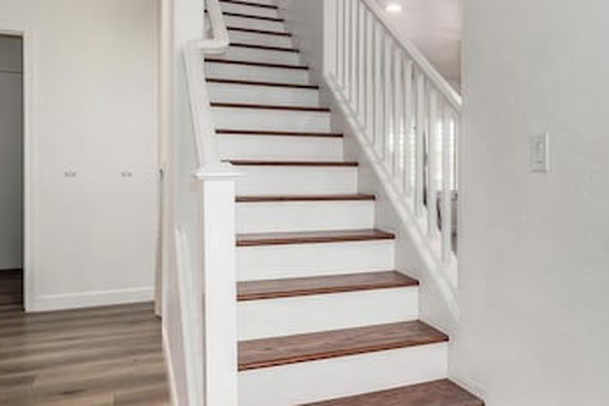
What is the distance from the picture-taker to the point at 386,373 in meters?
2.11

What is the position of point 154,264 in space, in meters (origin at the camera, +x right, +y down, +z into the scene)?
(-1.17, 0.48, 4.70)

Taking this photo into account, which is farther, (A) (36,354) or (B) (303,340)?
(A) (36,354)

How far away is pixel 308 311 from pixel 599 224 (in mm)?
1188

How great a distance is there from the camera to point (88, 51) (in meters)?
4.52

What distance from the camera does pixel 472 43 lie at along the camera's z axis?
1.95 meters

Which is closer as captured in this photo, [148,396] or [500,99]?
[500,99]

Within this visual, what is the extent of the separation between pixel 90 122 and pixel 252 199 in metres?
2.37

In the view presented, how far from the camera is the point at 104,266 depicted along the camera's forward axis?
15.2 feet

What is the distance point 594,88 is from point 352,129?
1.82 meters

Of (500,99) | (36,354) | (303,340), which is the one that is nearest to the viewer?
(500,99)

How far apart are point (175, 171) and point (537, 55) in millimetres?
1689

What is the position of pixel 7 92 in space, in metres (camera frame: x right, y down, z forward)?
(-3.18, -1.22, 6.52)

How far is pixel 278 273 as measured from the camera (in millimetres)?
2500

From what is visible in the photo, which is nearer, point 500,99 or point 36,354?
point 500,99

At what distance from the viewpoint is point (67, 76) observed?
4.49 m

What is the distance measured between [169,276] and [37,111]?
2.22m

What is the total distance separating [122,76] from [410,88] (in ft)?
9.11

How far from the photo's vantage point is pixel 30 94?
442 cm

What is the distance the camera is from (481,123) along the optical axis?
192 cm

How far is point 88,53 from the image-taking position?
4520mm

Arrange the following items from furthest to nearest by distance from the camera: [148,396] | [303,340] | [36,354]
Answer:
[36,354]
[148,396]
[303,340]

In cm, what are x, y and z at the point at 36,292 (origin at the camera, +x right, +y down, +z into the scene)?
(-195, 65, 447)
